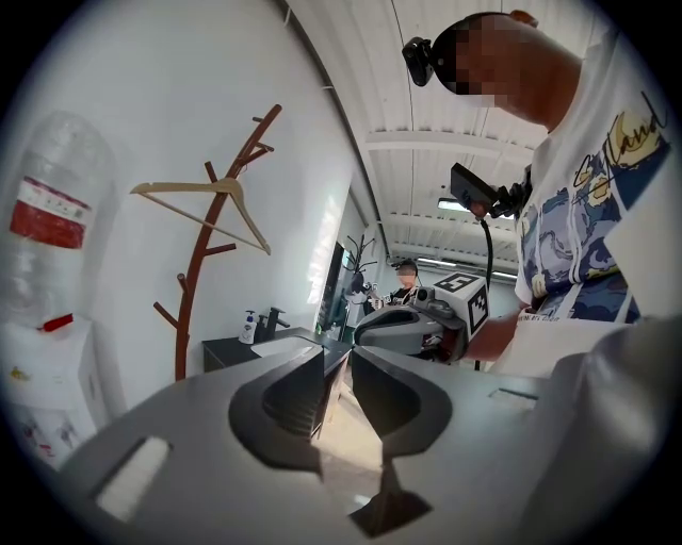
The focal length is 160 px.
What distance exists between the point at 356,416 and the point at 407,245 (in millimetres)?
3905

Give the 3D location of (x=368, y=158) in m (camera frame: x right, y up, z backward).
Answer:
(0.295, 1.305, -1.631)

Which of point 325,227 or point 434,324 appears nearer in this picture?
point 434,324

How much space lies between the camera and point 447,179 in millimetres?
1722

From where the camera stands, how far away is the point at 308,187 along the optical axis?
1.094 m

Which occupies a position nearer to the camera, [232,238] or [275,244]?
[232,238]

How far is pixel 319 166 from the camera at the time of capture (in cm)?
114.8

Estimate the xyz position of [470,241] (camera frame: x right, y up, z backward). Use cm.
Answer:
(275.8, 63.6, -291.6)

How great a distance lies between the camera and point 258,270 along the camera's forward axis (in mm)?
831

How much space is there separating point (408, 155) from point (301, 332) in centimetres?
215.8

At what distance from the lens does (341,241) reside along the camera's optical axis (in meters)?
2.283

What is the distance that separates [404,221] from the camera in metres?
2.917

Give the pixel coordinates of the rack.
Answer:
[184, 310]

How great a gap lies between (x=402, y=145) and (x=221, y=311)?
6.663 ft

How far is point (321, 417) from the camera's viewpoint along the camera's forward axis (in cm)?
71.1

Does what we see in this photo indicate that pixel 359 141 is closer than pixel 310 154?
No

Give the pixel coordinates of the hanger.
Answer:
(204, 193)

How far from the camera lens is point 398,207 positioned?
268.6cm

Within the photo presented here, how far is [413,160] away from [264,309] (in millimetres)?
2163
